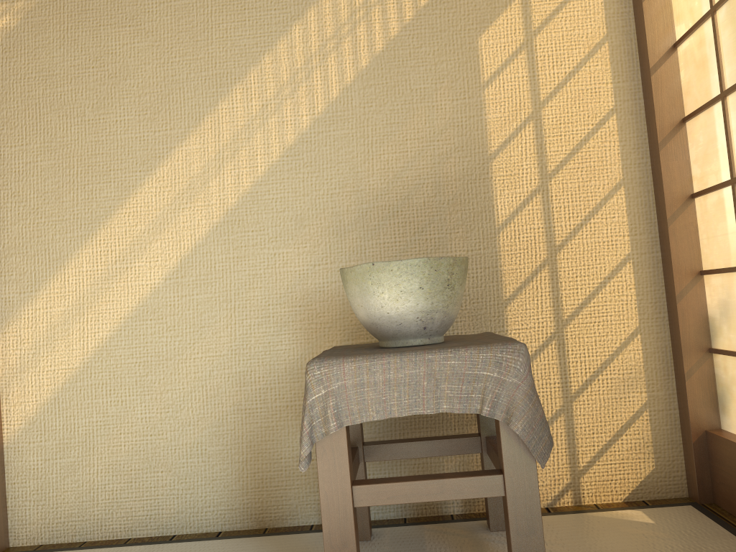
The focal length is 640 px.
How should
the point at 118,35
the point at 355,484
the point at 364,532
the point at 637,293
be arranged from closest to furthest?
the point at 355,484
the point at 364,532
the point at 637,293
the point at 118,35

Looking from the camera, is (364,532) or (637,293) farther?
(637,293)

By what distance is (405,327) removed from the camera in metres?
1.65

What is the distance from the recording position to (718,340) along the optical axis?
1.99 m

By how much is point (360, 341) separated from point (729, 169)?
1.24 meters

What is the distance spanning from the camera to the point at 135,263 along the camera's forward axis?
7.33 ft

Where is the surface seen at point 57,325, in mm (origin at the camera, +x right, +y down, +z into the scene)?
(-1088, 173, 2235)

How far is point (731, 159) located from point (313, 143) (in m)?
1.30

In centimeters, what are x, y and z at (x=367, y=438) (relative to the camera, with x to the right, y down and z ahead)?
(0, 55, 216)

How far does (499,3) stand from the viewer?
86.8 inches

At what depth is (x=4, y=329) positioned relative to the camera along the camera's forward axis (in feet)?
7.37

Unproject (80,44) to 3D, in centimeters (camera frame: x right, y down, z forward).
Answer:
(-103, -83, 228)

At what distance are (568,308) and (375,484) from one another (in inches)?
38.7

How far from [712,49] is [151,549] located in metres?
2.30

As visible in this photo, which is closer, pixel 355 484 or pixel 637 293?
pixel 355 484

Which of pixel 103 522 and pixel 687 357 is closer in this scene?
pixel 687 357

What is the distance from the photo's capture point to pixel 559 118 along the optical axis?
7.14 ft

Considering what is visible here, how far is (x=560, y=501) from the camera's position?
6.95 feet

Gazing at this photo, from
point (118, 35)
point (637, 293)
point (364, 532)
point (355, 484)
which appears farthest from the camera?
point (118, 35)

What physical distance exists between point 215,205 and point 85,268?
51cm

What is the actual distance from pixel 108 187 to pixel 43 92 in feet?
1.39

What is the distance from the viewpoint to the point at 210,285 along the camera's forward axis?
2.21 m

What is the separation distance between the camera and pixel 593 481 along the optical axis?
2.12 metres
